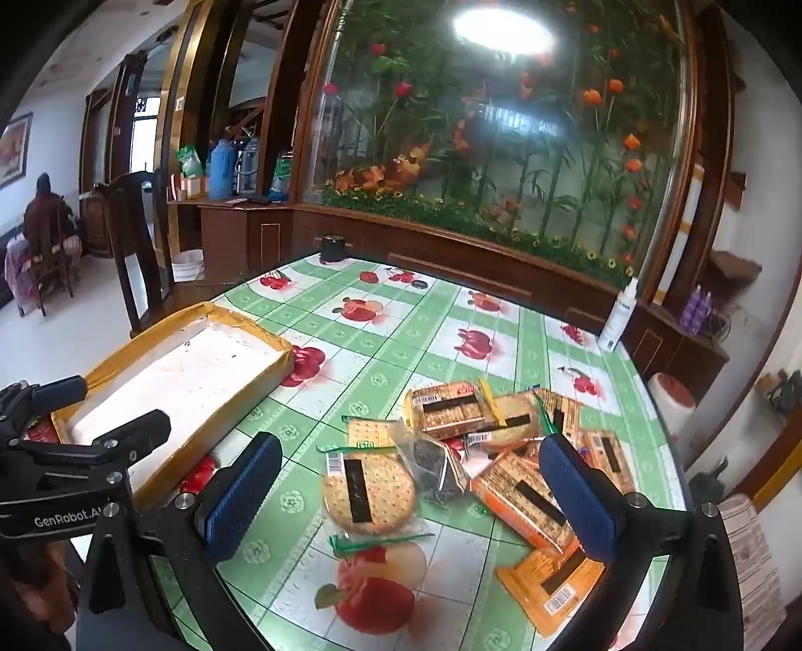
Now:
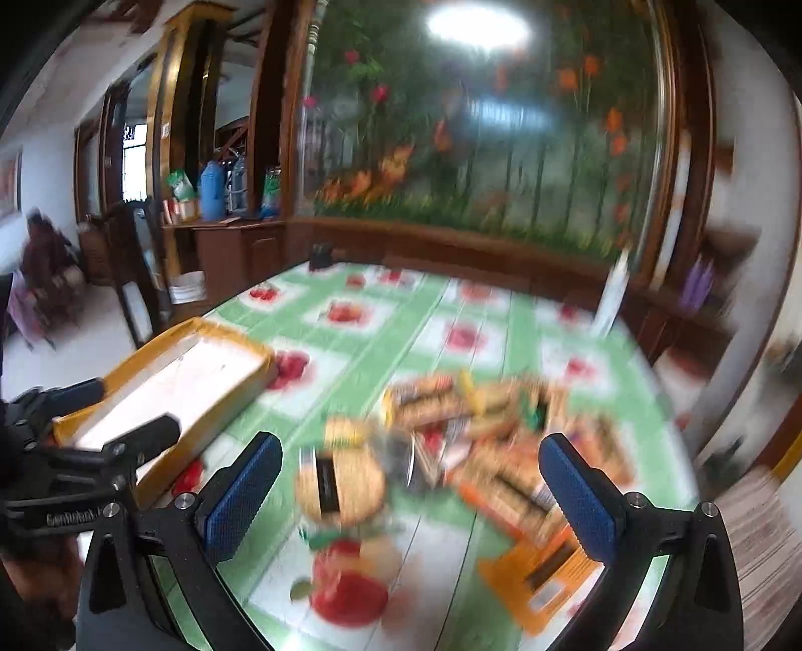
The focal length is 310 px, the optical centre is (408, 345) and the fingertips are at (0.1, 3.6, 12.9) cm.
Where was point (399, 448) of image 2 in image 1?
[429, 454]
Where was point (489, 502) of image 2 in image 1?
[510, 511]
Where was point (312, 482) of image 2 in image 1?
[341, 487]
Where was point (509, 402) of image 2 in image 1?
[527, 412]
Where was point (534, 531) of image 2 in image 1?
[552, 539]
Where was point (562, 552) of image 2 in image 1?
[576, 558]
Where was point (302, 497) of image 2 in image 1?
[332, 502]
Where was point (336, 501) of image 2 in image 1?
[367, 507]
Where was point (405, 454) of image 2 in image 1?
[437, 461]
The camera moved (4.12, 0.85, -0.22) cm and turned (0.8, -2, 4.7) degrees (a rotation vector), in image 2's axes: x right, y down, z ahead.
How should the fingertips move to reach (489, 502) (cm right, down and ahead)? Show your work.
Same point in image 1: (510, 511)
Lens distortion: too large to triangulate
Depth ≈ 21.5 cm
Right of the camera ≈ 6.3 cm
Down from the camera ≈ 12.4 cm
From the fingertips = (right, down, depth) - fingertips = (6.3, 12.4, 21.5) - (0.1, 3.6, 12.9) = (6.2, 8.8, 8.6) cm
Would the fingertips close on that exact spot? no
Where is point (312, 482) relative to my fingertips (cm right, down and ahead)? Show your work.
Same point in image 1: (341, 487)
Lens distortion: too large to triangulate
Depth ≈ 22.0 cm
Right of the camera ≈ -7.7 cm
Down from the camera ≈ 11.0 cm
From the fingertips = (right, down, depth) - fingertips = (-7.7, 11.0, 22.0) - (0.1, 3.6, 12.9) = (-7.8, 7.4, 9.1) cm
Would the fingertips close on that exact spot? no
